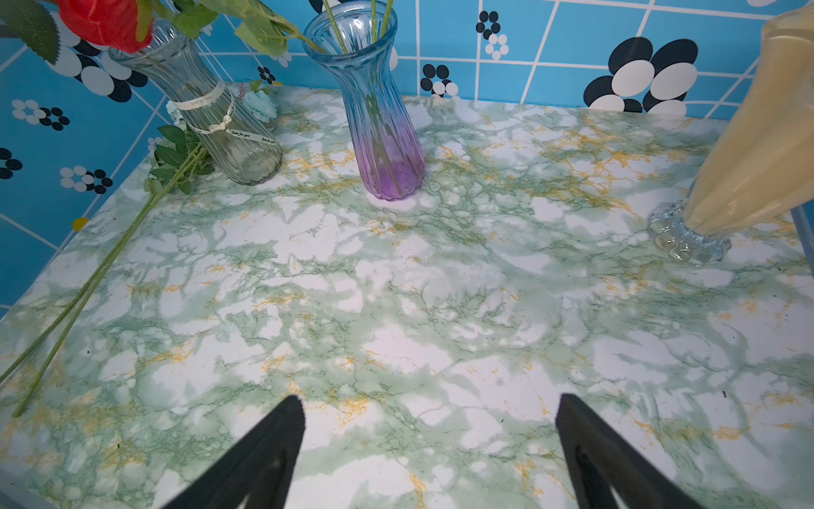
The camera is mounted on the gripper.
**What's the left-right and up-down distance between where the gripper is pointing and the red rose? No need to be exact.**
Approximately 26 centimeters left and 14 centimeters up.

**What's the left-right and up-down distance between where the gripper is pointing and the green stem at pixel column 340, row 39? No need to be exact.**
Approximately 9 centimeters left and 14 centimeters up.

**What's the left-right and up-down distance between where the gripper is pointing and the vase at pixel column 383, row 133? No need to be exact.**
Approximately 5 centimeters left and 5 centimeters up.

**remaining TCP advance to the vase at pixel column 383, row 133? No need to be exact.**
The vase at pixel column 383, row 133 is 32 centimeters ahead.

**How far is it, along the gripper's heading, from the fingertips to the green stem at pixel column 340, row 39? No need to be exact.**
Around 31 centimeters to go.

